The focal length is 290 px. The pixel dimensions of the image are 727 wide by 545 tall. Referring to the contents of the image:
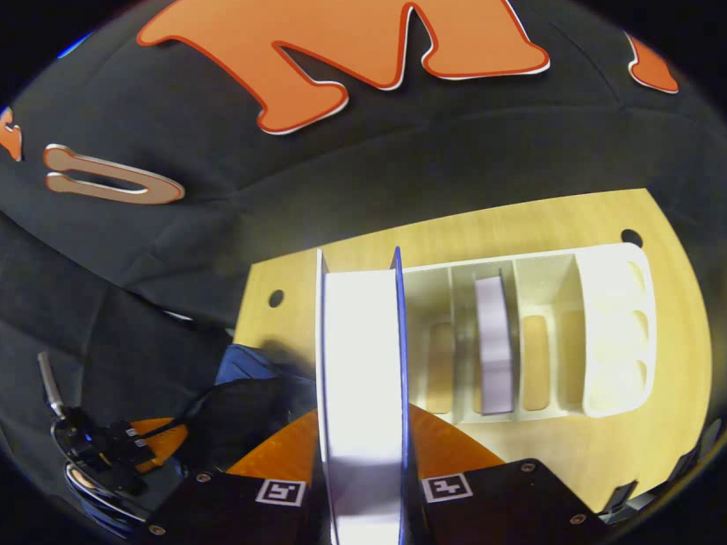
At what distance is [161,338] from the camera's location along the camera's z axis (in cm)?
75.4

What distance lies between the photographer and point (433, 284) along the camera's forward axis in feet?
1.272

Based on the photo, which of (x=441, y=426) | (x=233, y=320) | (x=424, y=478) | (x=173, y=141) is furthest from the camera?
(x=233, y=320)

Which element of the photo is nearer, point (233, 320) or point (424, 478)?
point (424, 478)

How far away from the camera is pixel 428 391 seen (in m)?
0.432

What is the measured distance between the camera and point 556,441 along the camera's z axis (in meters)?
0.298

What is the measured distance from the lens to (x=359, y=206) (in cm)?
52.8

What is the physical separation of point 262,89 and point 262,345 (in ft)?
2.055

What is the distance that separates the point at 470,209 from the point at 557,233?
7.81 inches

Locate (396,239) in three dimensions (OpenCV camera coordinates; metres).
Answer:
(0.076, -0.087, 0.640)

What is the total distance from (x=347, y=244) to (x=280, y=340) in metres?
0.315

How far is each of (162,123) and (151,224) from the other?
13.43 inches

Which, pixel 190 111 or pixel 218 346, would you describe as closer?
pixel 190 111

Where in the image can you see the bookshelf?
(612, 333)

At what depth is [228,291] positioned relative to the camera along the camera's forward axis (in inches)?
32.81

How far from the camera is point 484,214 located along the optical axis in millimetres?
571

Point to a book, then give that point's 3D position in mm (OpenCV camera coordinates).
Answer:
(361,404), at (-1, 63, 107)

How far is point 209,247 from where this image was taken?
0.629 metres

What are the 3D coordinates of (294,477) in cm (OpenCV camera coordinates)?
(-2.4, 8.2, 7.2)
